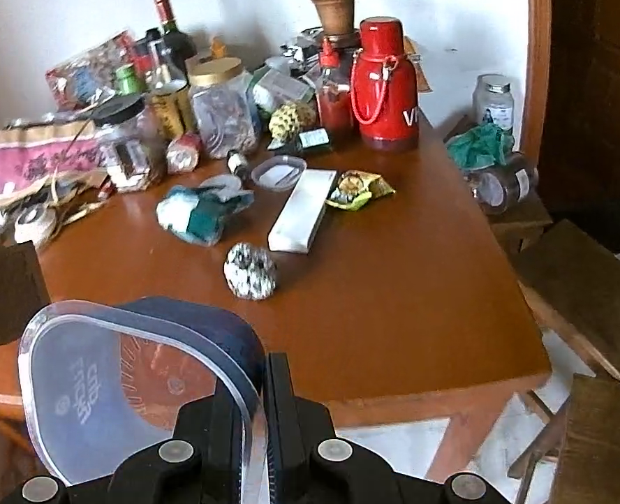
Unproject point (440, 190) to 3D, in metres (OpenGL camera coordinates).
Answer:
(0.175, 0.082, -0.549)

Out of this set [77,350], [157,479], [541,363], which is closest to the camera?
[157,479]

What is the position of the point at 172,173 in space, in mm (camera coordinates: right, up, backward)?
(-225, 131, -670)

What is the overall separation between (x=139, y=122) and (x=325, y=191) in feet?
1.02

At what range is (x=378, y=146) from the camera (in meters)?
0.63

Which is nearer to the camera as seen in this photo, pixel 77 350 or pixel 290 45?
pixel 77 350

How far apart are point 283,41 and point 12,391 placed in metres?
0.81

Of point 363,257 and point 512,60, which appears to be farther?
point 512,60

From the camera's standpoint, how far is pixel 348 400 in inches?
13.64

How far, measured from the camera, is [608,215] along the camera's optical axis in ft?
4.95

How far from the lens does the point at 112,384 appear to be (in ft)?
0.41

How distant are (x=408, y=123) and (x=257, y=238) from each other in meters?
0.28

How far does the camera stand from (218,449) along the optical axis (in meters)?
0.08

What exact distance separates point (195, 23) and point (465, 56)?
0.59m

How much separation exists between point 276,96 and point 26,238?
0.49 metres

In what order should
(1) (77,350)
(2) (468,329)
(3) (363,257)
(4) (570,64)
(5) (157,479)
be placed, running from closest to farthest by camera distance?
(5) (157,479), (1) (77,350), (2) (468,329), (3) (363,257), (4) (570,64)

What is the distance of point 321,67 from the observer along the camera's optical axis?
62.6 cm

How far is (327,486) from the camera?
0.07 m

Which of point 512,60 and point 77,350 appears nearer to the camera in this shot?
point 77,350

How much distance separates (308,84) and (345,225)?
0.38 meters

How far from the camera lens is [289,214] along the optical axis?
524 millimetres

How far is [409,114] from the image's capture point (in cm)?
59.4

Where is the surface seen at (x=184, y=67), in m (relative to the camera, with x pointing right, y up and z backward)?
(-0.212, 0.329, -0.683)
